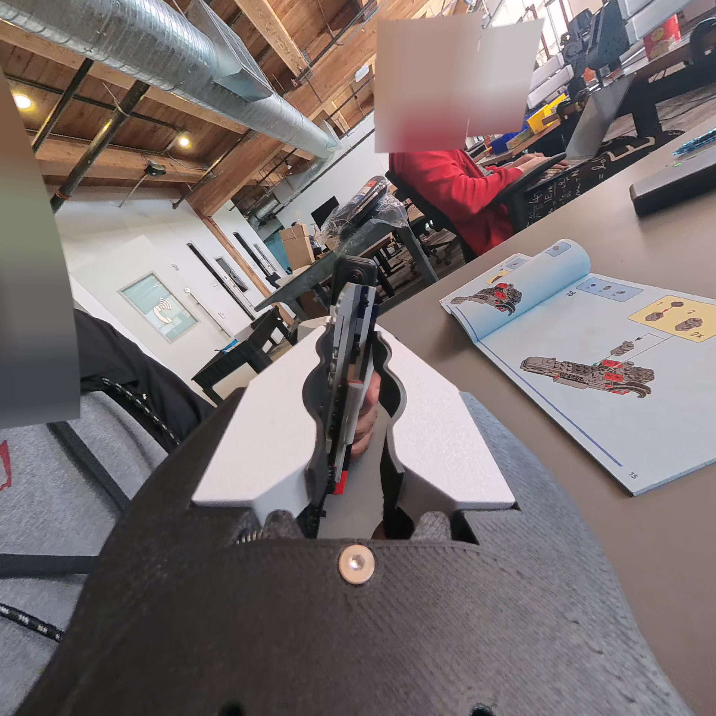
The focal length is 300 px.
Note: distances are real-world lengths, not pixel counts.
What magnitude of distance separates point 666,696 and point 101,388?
1.391 ft

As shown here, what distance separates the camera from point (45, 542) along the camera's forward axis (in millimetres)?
215

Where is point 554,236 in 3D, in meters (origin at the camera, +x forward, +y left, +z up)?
(0.411, -0.269, 0.167)

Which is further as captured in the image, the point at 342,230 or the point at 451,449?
the point at 342,230

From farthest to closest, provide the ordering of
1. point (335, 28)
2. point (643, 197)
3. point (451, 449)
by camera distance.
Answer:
point (335, 28) → point (643, 197) → point (451, 449)

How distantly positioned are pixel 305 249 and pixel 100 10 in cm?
158.8

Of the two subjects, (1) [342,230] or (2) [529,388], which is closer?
(2) [529,388]

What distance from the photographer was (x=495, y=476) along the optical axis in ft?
0.23

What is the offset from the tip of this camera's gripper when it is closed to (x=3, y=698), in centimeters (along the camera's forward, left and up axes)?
(1.3, 19.4, -20.2)

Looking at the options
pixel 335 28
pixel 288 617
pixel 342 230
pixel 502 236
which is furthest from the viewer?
pixel 335 28

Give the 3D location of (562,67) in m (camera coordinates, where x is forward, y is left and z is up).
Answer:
(1.252, -0.853, 1.212)

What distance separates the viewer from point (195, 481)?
67 millimetres

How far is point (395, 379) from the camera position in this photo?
101 mm

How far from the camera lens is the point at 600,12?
78.0 centimetres

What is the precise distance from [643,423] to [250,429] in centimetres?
20.1

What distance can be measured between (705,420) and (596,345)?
0.280 ft

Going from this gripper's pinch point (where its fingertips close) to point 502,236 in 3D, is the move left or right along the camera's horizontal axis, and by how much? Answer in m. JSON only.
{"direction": "right", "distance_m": 0.538}

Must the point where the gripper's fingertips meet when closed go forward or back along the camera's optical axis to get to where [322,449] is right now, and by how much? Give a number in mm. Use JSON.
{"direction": "back", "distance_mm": 76}

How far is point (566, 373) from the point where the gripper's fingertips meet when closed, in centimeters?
16.8

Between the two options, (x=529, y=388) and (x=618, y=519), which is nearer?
(x=618, y=519)

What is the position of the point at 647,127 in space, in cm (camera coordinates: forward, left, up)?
(147.2, -142.1, 113.0)

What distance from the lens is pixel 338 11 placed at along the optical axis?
4.29m

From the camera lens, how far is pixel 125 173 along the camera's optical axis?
3865 millimetres

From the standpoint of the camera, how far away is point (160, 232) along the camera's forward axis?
184.27 inches

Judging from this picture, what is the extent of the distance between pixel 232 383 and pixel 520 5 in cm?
728.8

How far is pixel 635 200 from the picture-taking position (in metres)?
0.31

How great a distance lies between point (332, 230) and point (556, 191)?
3.456 feet
